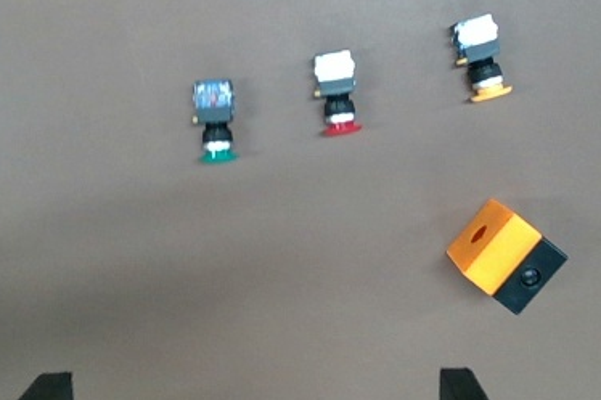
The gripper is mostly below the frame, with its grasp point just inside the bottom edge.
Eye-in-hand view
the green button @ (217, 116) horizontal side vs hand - Left
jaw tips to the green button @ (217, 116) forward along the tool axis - 43.1 cm
